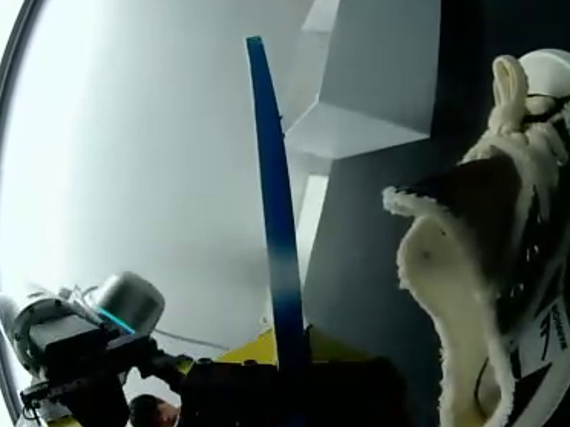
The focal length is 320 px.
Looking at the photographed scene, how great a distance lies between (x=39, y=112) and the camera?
1348 millimetres

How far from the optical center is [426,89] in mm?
341

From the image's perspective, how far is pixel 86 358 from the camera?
0.203m

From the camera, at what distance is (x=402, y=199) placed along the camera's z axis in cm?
12.8

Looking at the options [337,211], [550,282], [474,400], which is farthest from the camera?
[337,211]

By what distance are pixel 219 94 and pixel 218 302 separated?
3.383 ft

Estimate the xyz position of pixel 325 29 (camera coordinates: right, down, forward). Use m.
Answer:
(0.091, -0.421, 0.653)

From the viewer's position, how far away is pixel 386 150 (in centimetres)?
45.9

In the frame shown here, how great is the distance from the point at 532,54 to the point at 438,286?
0.516ft

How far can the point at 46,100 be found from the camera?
53.19 inches

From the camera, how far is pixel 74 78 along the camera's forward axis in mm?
1366

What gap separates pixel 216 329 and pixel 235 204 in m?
0.655

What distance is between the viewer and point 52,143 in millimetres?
1372

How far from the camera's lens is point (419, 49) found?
0.336m

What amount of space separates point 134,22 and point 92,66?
0.323 m

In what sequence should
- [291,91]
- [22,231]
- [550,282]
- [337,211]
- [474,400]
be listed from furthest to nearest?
[22,231]
[291,91]
[337,211]
[474,400]
[550,282]

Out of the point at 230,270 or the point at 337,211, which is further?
the point at 230,270

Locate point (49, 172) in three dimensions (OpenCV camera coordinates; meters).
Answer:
(-1.249, -0.218, 1.376)

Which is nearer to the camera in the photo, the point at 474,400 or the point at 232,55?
the point at 474,400

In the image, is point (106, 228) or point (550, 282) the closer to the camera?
point (550, 282)

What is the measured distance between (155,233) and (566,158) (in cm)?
157.8

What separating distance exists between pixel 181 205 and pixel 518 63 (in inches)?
59.67

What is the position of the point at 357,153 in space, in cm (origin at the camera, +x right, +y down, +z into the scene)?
(13.3, -11.0, 57.7)
